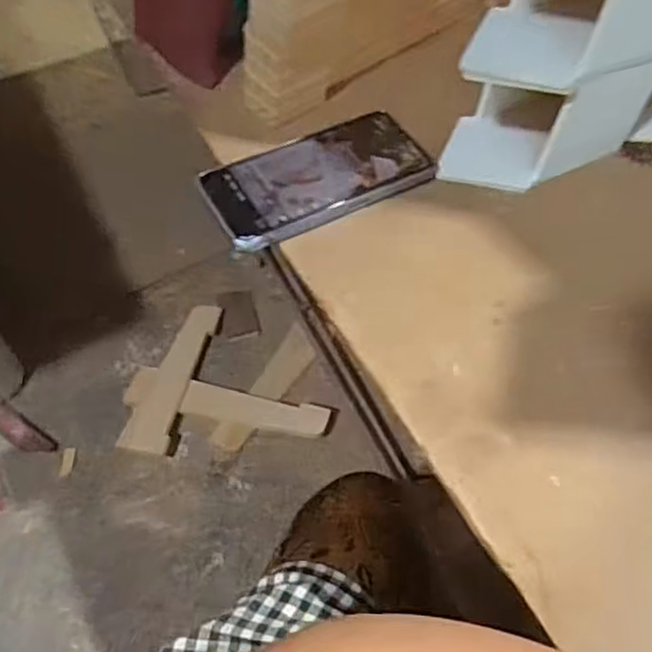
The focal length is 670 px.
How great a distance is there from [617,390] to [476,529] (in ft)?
0.456

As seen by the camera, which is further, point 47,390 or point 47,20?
point 47,20

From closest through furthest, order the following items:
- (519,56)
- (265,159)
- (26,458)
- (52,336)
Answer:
(519,56) < (265,159) < (26,458) < (52,336)

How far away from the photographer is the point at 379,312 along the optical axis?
0.436 metres

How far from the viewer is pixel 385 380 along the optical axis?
1.334 ft

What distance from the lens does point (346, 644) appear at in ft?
0.799

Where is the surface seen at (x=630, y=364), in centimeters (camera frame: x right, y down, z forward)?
(19.8, 2.5, 43.7)

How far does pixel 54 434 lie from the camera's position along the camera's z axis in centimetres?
116.3

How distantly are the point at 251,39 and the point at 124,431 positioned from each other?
840mm

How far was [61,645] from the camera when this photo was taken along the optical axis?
3.262 ft

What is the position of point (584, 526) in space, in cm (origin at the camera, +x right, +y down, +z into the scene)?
(14.3, 11.1, 37.3)

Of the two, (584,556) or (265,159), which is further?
(265,159)

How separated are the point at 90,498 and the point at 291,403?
0.369m

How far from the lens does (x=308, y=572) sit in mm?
526

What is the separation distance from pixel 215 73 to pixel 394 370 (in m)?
0.305

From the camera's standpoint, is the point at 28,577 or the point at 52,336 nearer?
the point at 28,577

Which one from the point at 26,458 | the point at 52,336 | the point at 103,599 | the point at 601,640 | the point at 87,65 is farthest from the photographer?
the point at 87,65

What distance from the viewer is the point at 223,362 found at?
126.1cm

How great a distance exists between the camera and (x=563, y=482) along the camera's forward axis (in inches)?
15.09

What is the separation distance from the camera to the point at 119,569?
1052 mm

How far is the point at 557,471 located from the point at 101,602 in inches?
34.16

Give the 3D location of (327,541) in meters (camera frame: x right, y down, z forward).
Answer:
(0.001, 0.178, 0.557)

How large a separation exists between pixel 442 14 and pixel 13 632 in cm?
102.3
